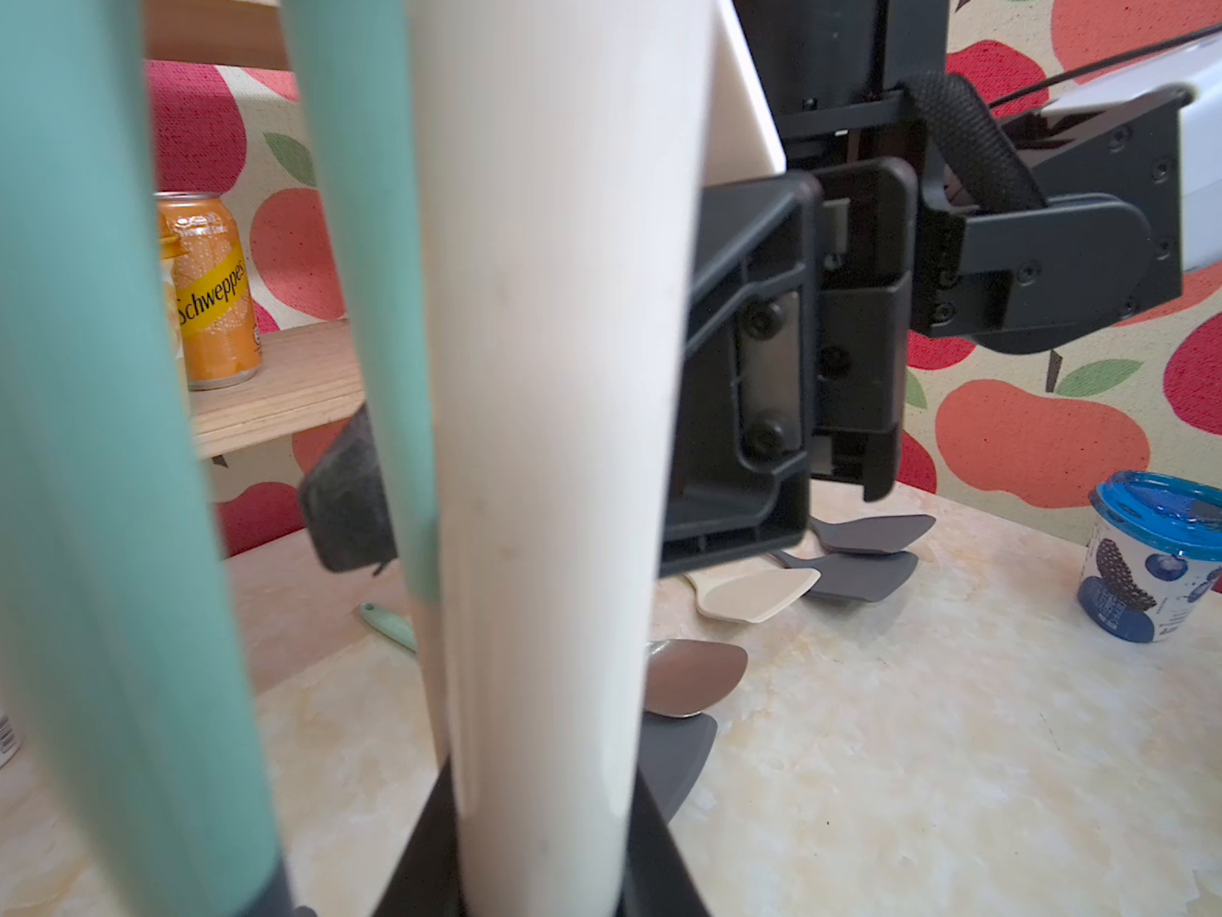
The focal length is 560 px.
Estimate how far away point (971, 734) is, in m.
0.391
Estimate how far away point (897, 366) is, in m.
0.098
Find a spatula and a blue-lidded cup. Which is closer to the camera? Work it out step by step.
Spatula: pixel (873, 536), depth ≈ 54.6 cm
Blue-lidded cup: pixel (1172, 533), depth ≈ 42.8 cm
Comparison: 42.8 < 54.6
Closer: blue-lidded cup
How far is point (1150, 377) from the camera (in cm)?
55.5
